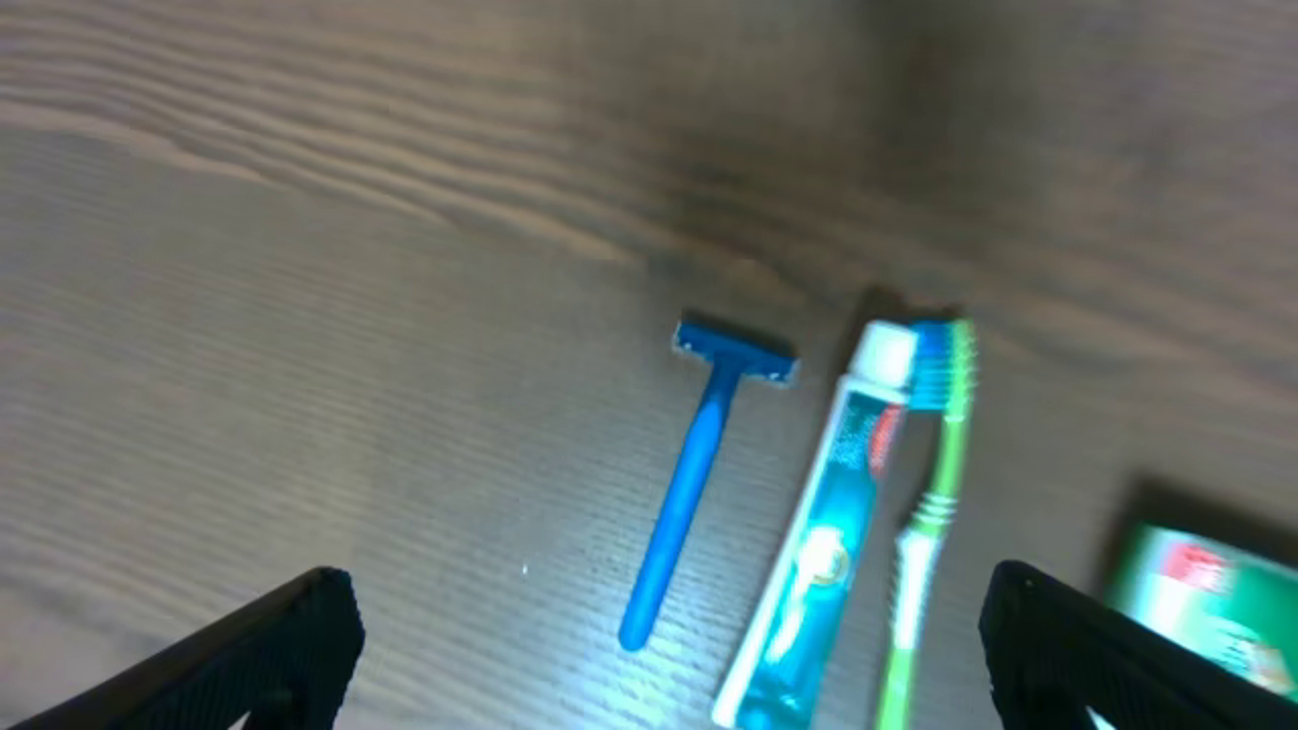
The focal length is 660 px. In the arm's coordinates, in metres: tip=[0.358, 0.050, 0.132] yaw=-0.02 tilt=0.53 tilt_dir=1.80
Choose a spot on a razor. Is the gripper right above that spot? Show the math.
Razor: pixel (698, 487)
Going straight down, the gripper lands at: (703, 485)
Error right in the picture ≈ -0.002 m
Error up in the picture ≈ -0.001 m
Picture right, in the arm's axes = (cos(yaw), sin(yaw)) = (cos(-0.02), sin(-0.02)) = (1.000, -0.020)
Picture up, in the arm's axes = (-sin(yaw), cos(yaw)) = (0.020, 1.000)
Move = error right × picture right + error up × picture up = -0.002 × (1.000, -0.020) + (-0.001) × (0.020, 1.000) = (-0.002, -0.001) m
Goal = tip + move = (0.358, 0.050) + (-0.002, -0.001) = (0.356, 0.049) m
Distance to move = √((-0.002)² + (-0.001)²) = 0.002 m
Lined up (within 0.02 m)? 0.002 < 0.02, so yes
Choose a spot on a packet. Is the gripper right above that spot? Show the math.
Packet: pixel (1211, 595)
Going straight down, the gripper lands at: (703, 485)
Error right in the picture ≈ 0.144 m
Error up in the picture ≈ -0.024 m
Picture right, in the arm's axes = (cos(yaw), sin(yaw)) = (cos(-0.02), sin(-0.02)) = (1.000, -0.020)
Picture up, in the arm's axes = (-sin(yaw), cos(yaw)) = (0.020, 1.000)
Move = error right × picture right + error up × picture up = 0.144 × (1.000, -0.020) + (-0.024) × (0.020, 1.000) = (0.144, -0.027) m
Goal = tip + move = (0.358, 0.050) + (0.144, -0.027) = (0.502, 0.023) m
Distance to move = √(0.144² + (-0.027)²) = 0.147 m
Lined up (within 0.02 m)? 0.147 ≥ 0.02, so no
